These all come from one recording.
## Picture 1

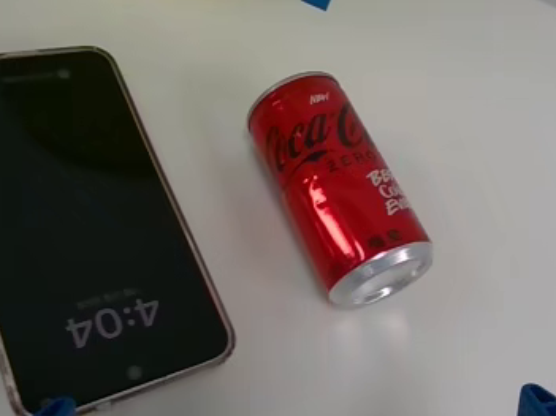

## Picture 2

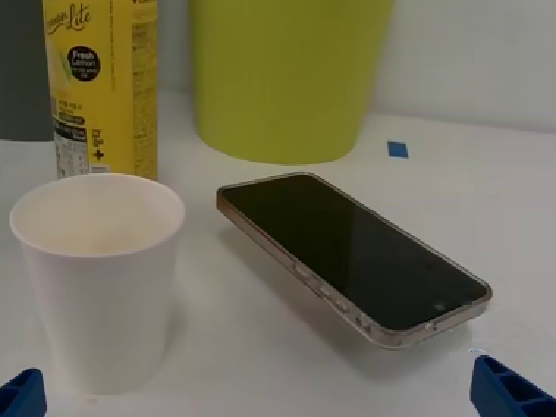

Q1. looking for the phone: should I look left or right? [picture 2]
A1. right

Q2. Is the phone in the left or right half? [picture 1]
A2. left

